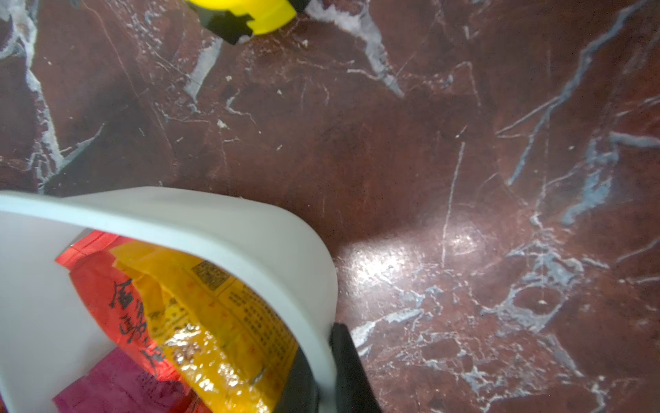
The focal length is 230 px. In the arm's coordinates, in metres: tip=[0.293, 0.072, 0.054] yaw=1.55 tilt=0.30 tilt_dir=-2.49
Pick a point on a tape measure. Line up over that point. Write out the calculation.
Tape measure: at (234, 19)
Where the gripper would land: (339, 277)
Error right in the picture ≈ -0.039 m
Error up in the picture ≈ 0.114 m
Picture right, in the arm's axes = (cos(yaw), sin(yaw)) = (cos(1.55), sin(1.55)) = (0.021, 1.000)
Picture up, in the arm's axes = (-sin(yaw), cos(yaw)) = (-1.000, 0.021)
Move = error right · picture right + error up · picture up = -0.039 · (0.021, 1.000) + 0.114 · (-1.000, 0.021) = (-0.115, -0.037) m
Goal = tip + move = (0.293, 0.072) + (-0.115, -0.037) = (0.178, 0.035) m
Length of the move = √((-0.115)² + (-0.037)²) = 0.121 m
Lined up already (within 0.02 m)? 0.121 ≥ 0.02, so no
